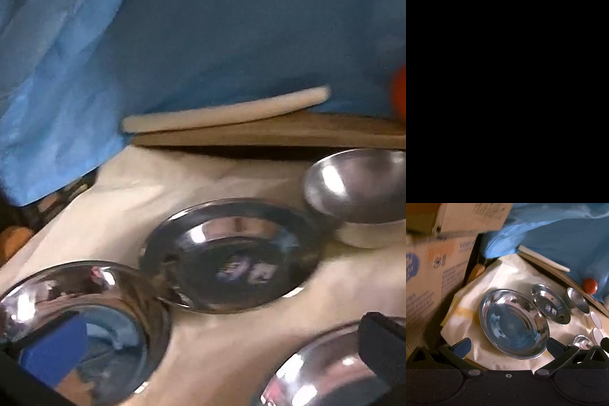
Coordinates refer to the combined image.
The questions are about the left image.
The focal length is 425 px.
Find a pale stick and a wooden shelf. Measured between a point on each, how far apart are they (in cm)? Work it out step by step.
Pale stick: at (228, 110), depth: about 47.2 cm
Wooden shelf: at (331, 135), depth: about 41.9 cm
Difference in the image plane: about 11.0 cm
Depth difference = 47.2 - 41.9 = 5.3 cm
Distance = sqrt(difference in the image plane^2 + depth difference^2) = sqrt(11.0^2 + 5.3^2) = 12.2 cm
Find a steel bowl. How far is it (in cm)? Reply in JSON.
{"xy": [371, 188], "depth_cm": 38.7}
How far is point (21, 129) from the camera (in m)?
0.393
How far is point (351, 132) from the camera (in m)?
0.416
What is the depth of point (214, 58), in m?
0.469
